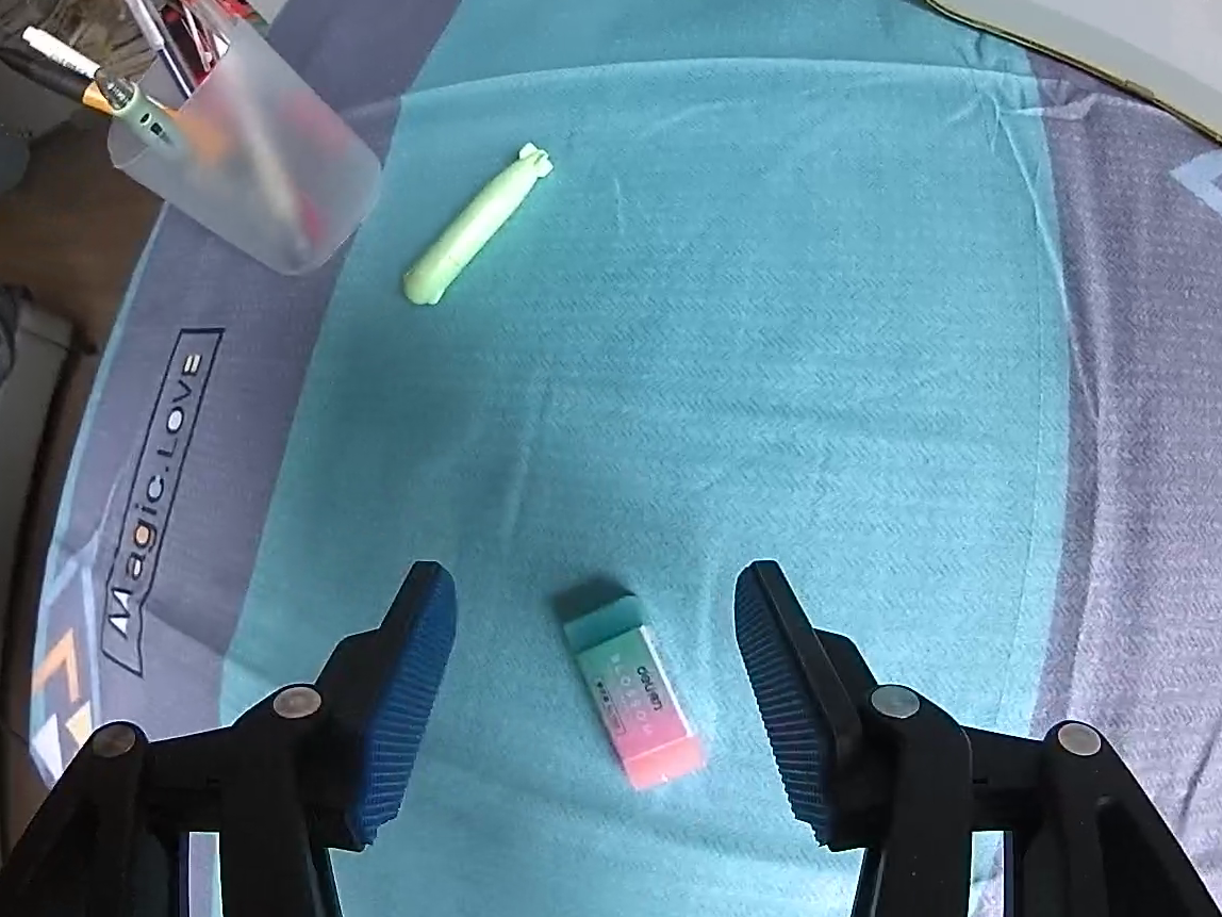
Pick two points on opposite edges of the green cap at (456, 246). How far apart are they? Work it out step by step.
True size ≈ 7.0 cm
Endpoints: (410, 300), (542, 148)
Apparent size = √((542 − 410)² + (300 − 148)²) = 201 px
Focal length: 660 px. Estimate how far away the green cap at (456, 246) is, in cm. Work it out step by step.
Distance from the camera = focal length × true size / apparent size = 660 × 7.0 / 201 = 23.0 cm
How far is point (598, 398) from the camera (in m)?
0.190
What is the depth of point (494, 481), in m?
0.193
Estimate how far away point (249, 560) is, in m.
0.216
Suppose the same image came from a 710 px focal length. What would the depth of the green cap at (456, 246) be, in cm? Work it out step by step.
Distance from the camera = focal length × true size / apparent size = 710 × 7.0 / 201 = 24.7 cm
